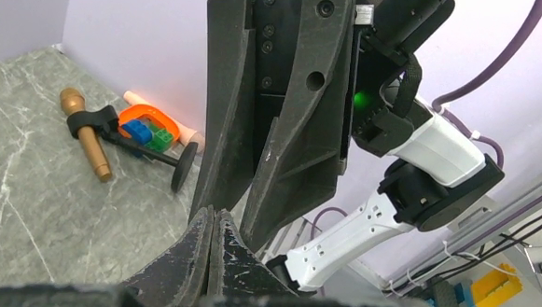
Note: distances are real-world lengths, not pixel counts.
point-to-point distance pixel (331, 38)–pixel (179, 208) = 26.6 inches.
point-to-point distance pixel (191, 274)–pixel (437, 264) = 34.4 inches.
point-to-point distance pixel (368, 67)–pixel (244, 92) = 5.5 inches.
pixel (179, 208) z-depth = 31.6 inches.
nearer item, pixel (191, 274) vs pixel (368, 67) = Pixel (191, 274).
